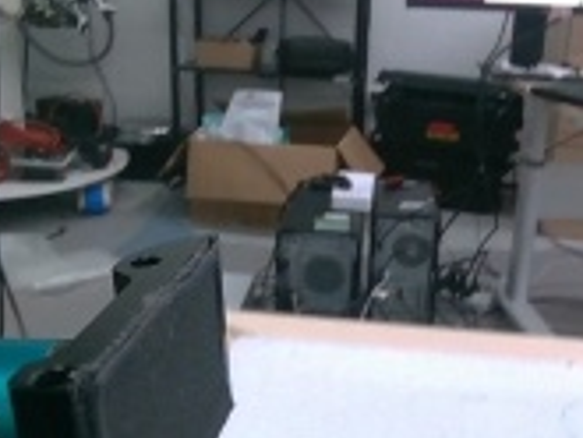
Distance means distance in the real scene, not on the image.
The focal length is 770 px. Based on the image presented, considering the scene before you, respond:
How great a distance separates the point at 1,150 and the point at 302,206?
1.37 metres

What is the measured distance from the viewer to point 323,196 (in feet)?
5.58

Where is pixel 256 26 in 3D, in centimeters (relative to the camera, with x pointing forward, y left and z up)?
(324.7, 13.2, 78.9)

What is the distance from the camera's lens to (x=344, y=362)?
42.7 cm

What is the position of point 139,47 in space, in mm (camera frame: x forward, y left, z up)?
(3227, 589, 682)

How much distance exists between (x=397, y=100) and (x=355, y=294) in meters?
1.37

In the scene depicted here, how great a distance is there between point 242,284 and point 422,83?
4.300 ft

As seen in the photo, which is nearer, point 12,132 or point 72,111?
point 12,132

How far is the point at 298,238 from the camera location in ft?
5.10

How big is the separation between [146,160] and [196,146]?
0.58 meters

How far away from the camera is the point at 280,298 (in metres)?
1.60

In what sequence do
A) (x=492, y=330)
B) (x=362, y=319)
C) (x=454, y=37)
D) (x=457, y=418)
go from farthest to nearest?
1. (x=454, y=37)
2. (x=492, y=330)
3. (x=362, y=319)
4. (x=457, y=418)

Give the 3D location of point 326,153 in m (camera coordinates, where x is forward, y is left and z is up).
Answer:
(2.456, -0.119, 0.206)

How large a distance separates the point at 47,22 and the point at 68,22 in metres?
0.08

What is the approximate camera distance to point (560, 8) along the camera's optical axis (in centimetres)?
165.7

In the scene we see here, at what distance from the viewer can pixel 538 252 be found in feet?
8.09

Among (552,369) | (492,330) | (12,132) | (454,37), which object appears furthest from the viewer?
(454,37)

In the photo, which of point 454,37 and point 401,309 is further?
point 454,37

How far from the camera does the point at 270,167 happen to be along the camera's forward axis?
2521 mm

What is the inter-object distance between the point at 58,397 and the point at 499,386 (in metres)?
0.36

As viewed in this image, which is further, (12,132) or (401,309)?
(12,132)

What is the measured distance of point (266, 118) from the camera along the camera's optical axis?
102.92 inches

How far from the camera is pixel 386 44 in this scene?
120.89 inches
